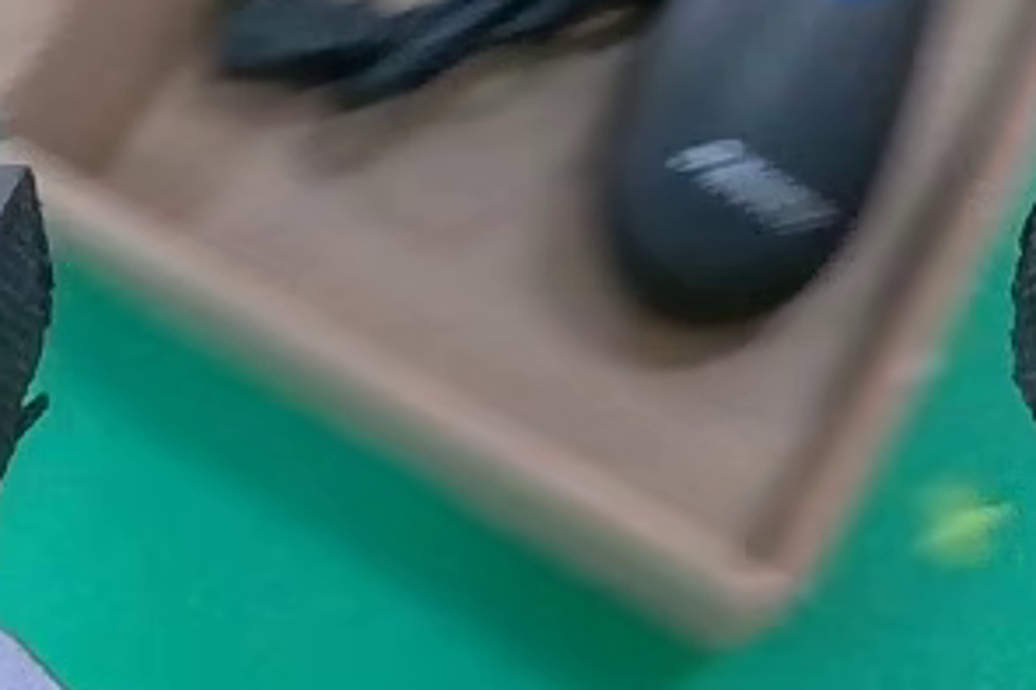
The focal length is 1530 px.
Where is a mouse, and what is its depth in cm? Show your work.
Position in the image: (750, 124)
Edges: (640, 45), (890, 145)
Size in pixels = sqrt((890 - 640)^2 + (145 - 45)^2) = 269 px
Physical size ≈ 5.5 cm
Distance from the camera = focal length * physical size / size in pixels = 1530 * 5.5 / 269 = 31.3 cm
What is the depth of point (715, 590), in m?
0.28
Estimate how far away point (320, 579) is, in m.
0.31
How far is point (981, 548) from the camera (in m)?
0.31
